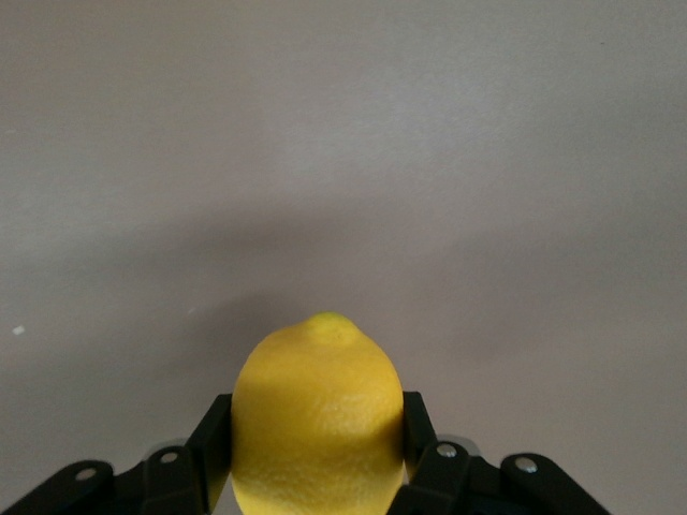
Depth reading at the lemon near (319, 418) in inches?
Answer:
About 5.3 inches.
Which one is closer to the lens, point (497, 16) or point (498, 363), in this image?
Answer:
Point (497, 16).
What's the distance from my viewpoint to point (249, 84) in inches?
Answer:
About 10.1 inches.
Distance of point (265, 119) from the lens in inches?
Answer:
About 10.2 inches.
